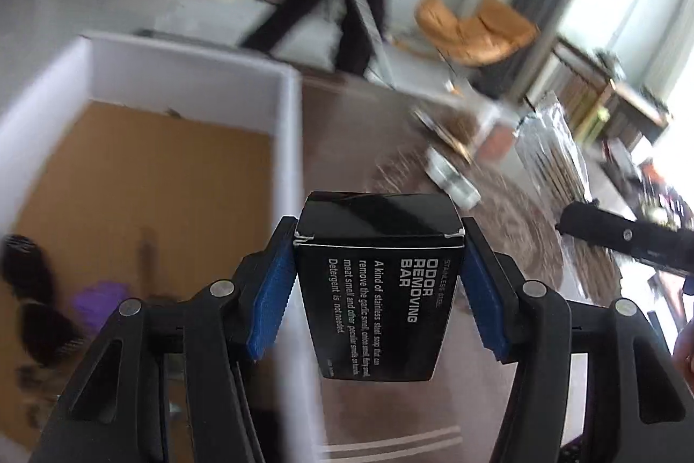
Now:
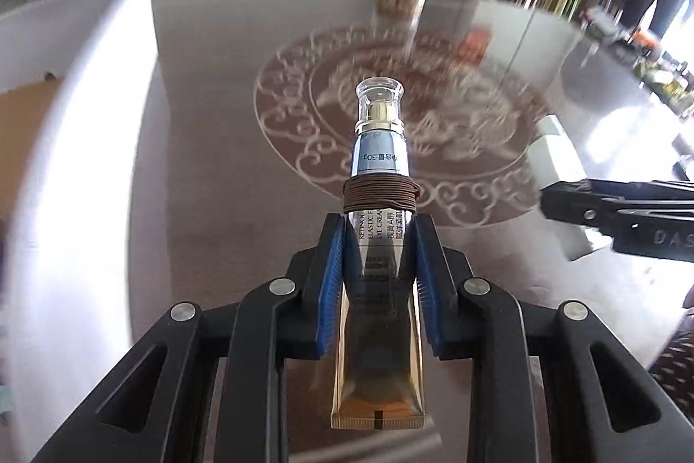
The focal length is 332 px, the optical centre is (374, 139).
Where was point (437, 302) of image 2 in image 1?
on the gripper
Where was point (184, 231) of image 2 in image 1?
hidden
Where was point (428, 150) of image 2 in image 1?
hidden
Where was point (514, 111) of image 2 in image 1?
[535, 244]
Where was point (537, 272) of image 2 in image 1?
hidden
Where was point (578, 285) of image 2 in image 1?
hidden
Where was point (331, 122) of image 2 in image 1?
hidden
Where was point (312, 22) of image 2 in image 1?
[402, 138]
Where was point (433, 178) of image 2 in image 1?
hidden
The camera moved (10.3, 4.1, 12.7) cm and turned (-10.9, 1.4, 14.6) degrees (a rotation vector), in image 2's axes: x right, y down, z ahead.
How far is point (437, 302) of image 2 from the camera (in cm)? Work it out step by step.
In image 1: it moves with the camera, so can't triangulate
Depth by eye ≈ 7.5 cm
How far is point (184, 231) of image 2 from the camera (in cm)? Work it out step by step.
In image 1: hidden, so can't triangulate
Depth by eye ≈ 18.6 cm
